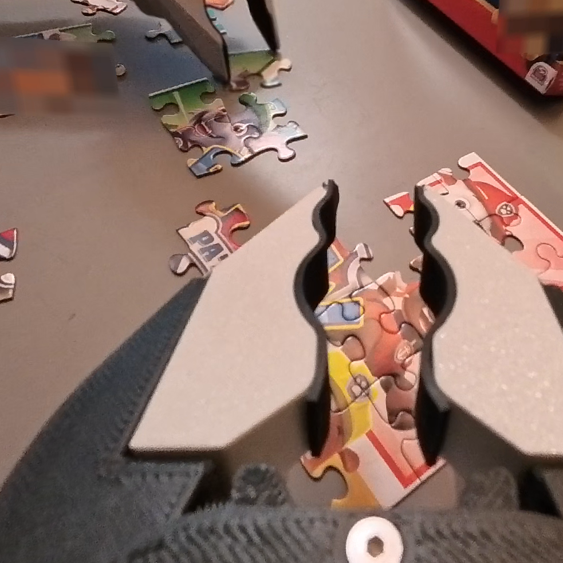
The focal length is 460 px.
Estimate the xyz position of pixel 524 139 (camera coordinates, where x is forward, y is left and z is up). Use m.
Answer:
(0.249, -0.148, 0.086)

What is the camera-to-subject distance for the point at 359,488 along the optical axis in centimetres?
17.4

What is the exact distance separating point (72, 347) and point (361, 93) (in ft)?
0.687

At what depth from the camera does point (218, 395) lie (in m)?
0.077

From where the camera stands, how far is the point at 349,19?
0.323 meters

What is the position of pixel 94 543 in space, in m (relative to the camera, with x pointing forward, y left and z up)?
(0.063, 0.020, -0.030)

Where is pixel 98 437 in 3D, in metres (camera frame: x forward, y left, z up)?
(0.074, 0.024, -0.021)

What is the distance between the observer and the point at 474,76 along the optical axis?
28.1 centimetres

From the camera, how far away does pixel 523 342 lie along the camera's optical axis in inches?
2.93

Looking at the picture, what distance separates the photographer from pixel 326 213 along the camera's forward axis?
121 mm

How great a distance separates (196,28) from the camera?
264mm

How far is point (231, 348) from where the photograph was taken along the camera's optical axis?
84mm

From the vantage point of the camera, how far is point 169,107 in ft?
0.941
